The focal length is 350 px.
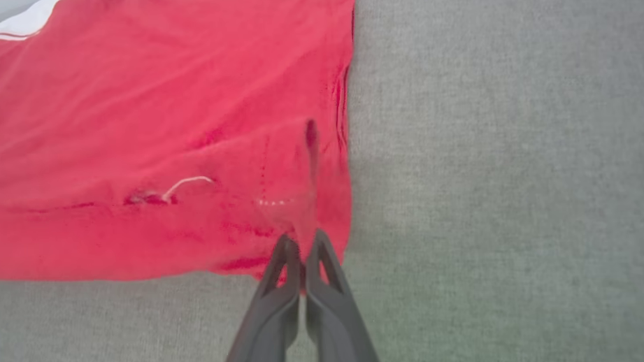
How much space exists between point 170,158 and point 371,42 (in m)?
0.147

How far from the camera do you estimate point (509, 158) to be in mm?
176

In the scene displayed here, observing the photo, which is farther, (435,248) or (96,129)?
(96,129)

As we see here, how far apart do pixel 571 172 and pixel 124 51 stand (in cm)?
30.7

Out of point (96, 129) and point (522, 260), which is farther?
point (96, 129)

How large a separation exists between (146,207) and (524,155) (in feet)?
0.668

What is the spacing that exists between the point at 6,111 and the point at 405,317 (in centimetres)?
34.4

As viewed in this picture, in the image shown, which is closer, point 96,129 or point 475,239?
point 475,239

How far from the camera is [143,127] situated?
0.223 m

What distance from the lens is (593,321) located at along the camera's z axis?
14.2cm

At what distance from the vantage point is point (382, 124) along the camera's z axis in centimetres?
19.7

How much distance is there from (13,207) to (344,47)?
247 millimetres

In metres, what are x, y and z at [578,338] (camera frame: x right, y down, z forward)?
(0.101, 0.062, 0.141)

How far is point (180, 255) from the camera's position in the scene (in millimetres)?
182

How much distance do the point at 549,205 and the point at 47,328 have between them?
0.929ft

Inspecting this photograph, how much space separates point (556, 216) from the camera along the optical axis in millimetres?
160

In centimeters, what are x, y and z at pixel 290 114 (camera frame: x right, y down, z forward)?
(-1.9, -3.9, 20.6)

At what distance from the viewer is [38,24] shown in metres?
0.322

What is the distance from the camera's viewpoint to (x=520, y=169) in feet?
0.565

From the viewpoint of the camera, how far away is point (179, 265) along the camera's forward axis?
18.3cm

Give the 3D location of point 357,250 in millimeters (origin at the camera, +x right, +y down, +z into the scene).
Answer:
(17, 35, 172)
